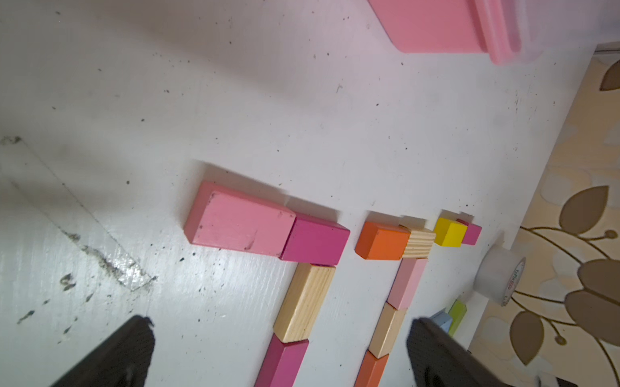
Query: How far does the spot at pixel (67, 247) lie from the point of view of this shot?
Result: Around 107 millimetres.
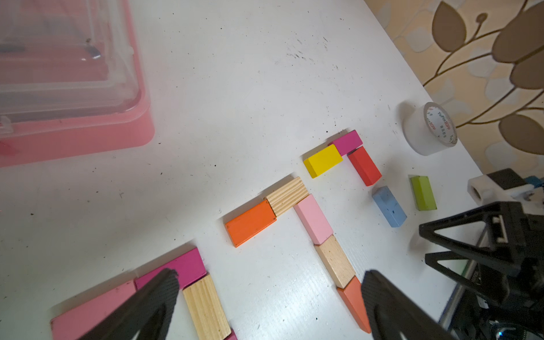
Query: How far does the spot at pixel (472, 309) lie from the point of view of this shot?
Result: Around 319 millimetres.
